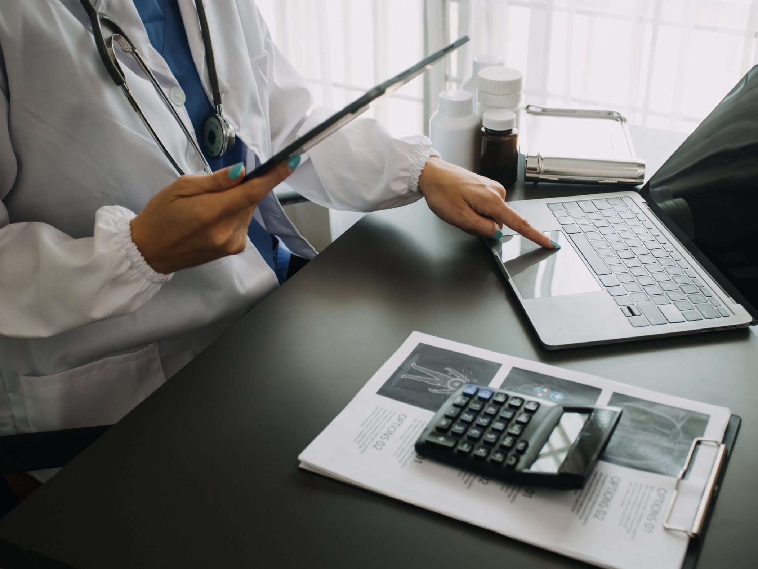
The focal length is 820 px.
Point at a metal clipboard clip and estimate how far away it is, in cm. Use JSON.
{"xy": [704, 494], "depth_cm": 58.8}
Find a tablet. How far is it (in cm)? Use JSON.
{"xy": [353, 110], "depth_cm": 63.6}
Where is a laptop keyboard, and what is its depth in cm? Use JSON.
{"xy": [636, 264], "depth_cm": 86.0}
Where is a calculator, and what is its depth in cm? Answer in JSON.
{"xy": [518, 437], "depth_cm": 61.0}
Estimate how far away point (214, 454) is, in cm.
63.7
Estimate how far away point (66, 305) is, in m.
0.737
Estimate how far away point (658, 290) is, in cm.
81.5
